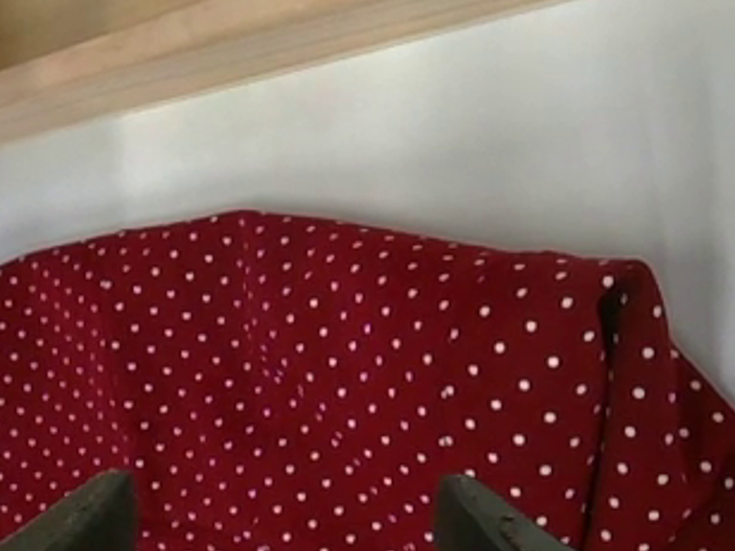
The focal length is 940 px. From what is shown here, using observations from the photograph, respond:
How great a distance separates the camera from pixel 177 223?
0.425 metres

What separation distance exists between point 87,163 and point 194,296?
0.127 m

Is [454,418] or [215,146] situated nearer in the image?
[454,418]

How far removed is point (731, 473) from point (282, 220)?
0.197 metres

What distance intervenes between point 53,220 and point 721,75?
1.105ft

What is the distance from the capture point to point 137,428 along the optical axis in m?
0.422

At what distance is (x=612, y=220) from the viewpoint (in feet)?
1.136

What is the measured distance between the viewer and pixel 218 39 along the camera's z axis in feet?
1.280

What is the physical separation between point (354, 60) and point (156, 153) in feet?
0.384

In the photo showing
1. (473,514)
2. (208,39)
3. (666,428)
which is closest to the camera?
(473,514)

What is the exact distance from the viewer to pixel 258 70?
1.386 ft

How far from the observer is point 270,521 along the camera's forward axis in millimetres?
379

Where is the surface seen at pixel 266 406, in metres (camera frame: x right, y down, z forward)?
(-0.044, 0.056, 0.390)

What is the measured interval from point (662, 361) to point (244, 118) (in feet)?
0.773

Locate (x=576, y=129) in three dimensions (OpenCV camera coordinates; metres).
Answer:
(0.074, -0.052, 0.358)

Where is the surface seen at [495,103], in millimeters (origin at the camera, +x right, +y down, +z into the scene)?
(47, -65, 376)

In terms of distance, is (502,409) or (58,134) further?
(58,134)

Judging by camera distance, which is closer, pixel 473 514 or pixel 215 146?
pixel 473 514

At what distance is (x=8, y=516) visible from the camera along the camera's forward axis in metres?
0.468

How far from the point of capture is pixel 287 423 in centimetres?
37.9

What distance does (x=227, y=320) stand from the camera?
40.9cm

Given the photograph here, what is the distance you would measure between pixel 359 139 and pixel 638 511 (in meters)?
0.196

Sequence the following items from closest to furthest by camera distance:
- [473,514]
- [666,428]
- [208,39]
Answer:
[473,514]
[666,428]
[208,39]
